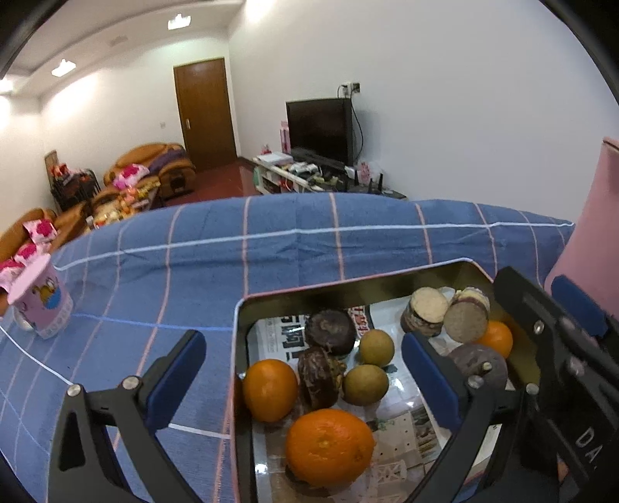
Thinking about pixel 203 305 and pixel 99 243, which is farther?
pixel 99 243

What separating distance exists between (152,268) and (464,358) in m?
0.295

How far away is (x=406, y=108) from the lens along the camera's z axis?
96.3 centimetres

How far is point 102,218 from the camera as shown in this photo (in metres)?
1.366

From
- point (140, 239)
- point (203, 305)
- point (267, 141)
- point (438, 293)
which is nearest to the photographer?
point (438, 293)

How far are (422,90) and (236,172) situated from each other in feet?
10.286

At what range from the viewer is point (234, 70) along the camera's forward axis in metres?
2.808

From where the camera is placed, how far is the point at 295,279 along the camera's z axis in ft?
0.695

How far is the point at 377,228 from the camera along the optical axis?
0.216 meters

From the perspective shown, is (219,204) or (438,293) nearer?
(438,293)

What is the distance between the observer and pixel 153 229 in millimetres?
240

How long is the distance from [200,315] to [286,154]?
6.897ft

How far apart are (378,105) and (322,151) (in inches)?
21.90

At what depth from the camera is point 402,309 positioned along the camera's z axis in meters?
0.186

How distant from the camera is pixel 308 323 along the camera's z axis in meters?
0.158

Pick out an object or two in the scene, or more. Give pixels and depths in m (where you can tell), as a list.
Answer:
- pink cartoon cup (43,306)
- blue checked cloth (310,248): 0.218 m
- metal tin (348,285): 0.168 m

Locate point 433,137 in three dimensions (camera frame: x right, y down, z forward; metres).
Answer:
(0.644, -0.626, 0.914)

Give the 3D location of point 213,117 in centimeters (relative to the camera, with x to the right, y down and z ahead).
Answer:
(-154.1, -253.5, 331.2)
